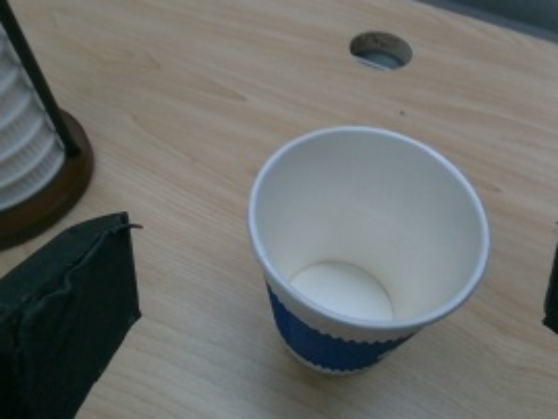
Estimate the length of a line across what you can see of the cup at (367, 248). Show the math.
Real size ≈ 7.7 cm
Edges: (294, 139), (421, 328)
Size in the image = √((421 − 294)² + (328 − 139)²) = 228 px
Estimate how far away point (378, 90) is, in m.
0.327
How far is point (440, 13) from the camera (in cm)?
39.3
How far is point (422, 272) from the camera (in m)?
0.192
